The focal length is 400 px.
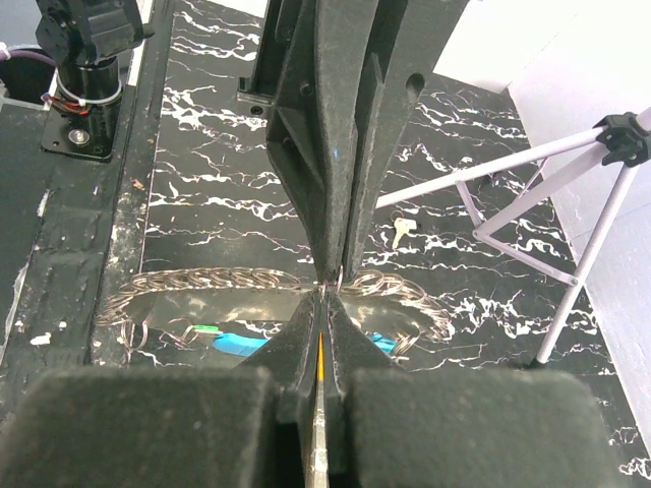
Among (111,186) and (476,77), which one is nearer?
(111,186)

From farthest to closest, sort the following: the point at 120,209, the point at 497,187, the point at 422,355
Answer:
the point at 497,187, the point at 422,355, the point at 120,209

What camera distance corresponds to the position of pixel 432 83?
78.4 cm

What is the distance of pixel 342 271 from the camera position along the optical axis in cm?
15.8

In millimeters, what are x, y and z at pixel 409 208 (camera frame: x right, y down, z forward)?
(126, -59, 605)

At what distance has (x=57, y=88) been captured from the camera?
451 mm

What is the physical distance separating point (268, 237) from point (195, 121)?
186 millimetres

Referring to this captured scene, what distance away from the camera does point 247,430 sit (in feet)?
0.103

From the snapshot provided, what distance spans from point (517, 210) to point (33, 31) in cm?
65.5

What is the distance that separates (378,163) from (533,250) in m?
0.625

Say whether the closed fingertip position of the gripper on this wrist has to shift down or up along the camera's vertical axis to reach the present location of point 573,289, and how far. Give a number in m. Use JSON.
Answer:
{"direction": "down", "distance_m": 0.030}

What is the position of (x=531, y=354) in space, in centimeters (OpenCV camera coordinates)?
(29.8, 15.4, 57.4)

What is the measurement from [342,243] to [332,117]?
47mm

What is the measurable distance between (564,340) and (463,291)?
19.5 cm

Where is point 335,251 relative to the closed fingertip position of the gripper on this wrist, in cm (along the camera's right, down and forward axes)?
(0.5, -1.8, 0.5)

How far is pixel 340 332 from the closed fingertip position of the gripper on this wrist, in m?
0.048

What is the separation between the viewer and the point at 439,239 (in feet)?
1.976

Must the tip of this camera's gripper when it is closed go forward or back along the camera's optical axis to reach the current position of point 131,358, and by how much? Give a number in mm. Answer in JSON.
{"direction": "forward", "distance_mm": 227}

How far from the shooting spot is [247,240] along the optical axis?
1.565 feet

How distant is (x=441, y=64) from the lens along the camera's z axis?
0.847 metres

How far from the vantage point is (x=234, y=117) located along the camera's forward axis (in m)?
0.552

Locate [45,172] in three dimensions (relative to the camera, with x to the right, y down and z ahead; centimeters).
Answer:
(-29.9, -8.1, 42.0)

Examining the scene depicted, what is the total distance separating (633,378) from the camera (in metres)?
0.613

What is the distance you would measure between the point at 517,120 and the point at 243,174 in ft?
2.101

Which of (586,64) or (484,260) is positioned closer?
(484,260)

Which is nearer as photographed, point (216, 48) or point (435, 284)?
point (435, 284)

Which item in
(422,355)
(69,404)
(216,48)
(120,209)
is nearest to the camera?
(69,404)
